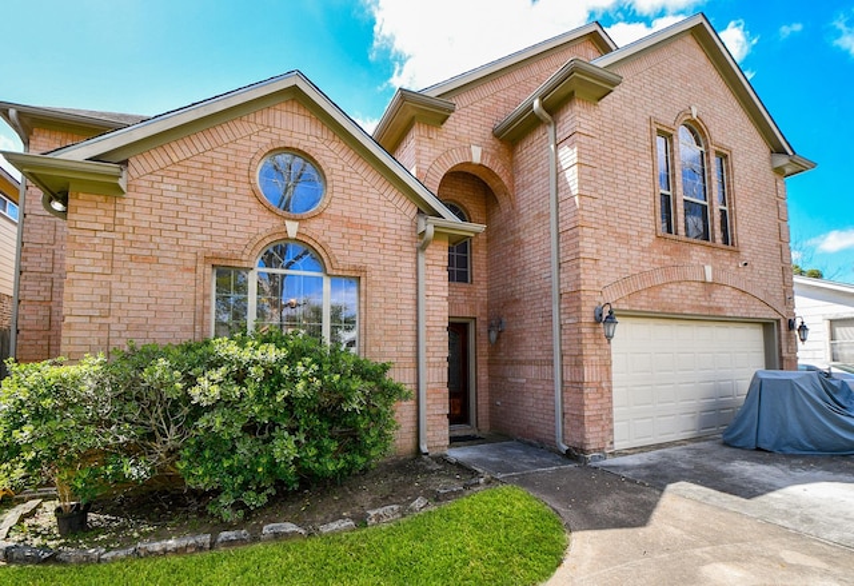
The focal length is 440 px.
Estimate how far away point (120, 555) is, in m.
3.729
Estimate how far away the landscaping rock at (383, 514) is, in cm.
445.7
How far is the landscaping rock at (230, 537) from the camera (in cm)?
395.1
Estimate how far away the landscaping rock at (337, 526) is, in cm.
422.7
